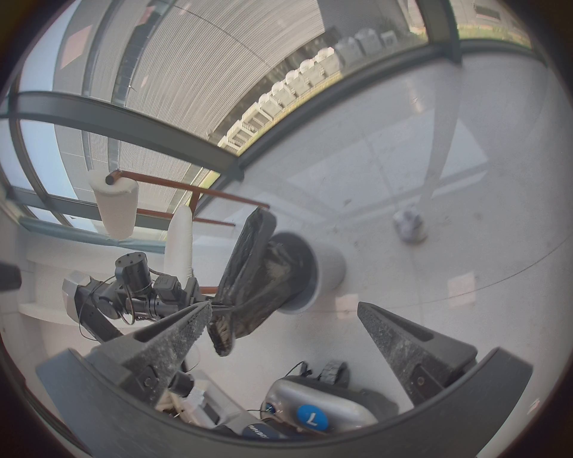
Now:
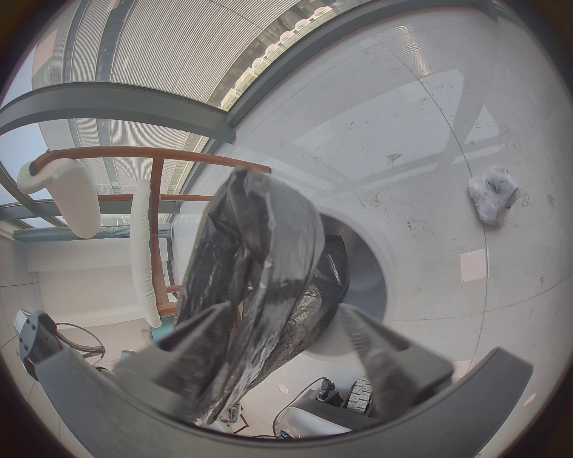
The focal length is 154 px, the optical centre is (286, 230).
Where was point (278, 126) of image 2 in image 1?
[276, 175]
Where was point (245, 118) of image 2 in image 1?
[251, 163]
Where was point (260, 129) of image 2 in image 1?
[263, 175]
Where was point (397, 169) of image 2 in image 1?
[345, 210]
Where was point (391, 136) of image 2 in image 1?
[344, 189]
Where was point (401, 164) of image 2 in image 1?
[348, 207]
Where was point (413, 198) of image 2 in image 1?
[354, 228]
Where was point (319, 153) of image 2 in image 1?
[300, 198]
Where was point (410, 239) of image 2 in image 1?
[352, 253]
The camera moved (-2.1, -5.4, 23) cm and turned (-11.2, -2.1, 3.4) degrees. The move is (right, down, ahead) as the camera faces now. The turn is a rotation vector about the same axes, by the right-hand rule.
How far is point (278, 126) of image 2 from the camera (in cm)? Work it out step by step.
Match in image 1: (276, 175)
Lens distortion: too large to triangulate
Estimated depth ~ 53.8 cm
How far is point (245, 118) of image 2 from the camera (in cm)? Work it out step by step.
Match in image 1: (251, 163)
Lens distortion: too large to triangulate
Estimated depth ~ 68.7 cm
